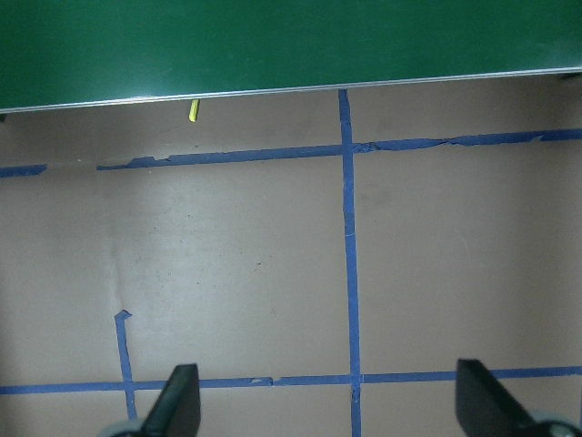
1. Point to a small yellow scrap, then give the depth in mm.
(193, 110), 399 mm
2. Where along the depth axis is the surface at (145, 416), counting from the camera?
465 mm
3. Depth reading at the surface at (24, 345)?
459 mm
